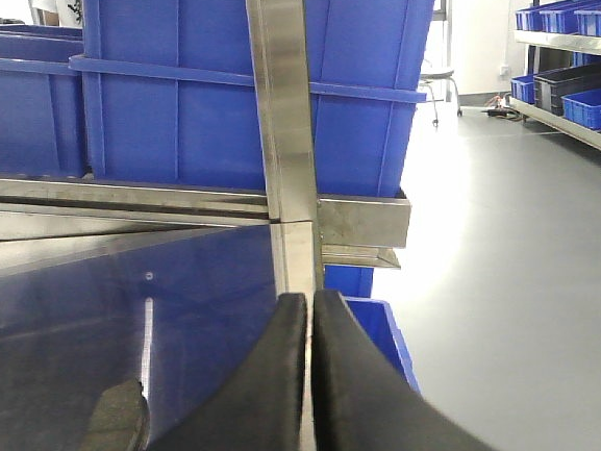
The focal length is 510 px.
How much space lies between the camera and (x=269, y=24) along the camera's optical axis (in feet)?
1.900

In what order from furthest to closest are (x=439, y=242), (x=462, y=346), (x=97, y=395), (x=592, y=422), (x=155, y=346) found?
1. (x=439, y=242)
2. (x=462, y=346)
3. (x=592, y=422)
4. (x=155, y=346)
5. (x=97, y=395)

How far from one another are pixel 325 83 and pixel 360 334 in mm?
626

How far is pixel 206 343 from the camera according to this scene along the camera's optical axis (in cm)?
43.0

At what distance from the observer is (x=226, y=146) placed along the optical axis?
722 millimetres

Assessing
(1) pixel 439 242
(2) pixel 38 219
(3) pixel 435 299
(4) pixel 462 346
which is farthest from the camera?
(1) pixel 439 242

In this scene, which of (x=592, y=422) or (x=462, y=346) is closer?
(x=592, y=422)

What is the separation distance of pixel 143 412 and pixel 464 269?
7.709 ft

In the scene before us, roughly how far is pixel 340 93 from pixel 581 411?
4.773ft

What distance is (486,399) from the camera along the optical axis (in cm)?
172.1

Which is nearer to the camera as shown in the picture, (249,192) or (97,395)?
(97,395)

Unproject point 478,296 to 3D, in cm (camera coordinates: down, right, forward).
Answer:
(31.0, 78.0, 229.3)

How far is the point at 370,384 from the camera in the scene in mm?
79

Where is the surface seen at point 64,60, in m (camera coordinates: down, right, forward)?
(-0.283, -0.404, 0.889)

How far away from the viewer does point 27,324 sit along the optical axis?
47.5cm

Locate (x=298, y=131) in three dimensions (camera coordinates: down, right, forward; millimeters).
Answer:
(-115, -3, 630)

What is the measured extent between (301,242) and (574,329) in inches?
71.13

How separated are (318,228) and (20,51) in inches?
23.78

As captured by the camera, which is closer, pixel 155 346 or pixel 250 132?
pixel 155 346

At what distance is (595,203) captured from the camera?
3.135 m

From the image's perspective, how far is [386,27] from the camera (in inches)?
26.82

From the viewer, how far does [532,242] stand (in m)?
2.736

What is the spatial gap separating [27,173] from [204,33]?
346 mm
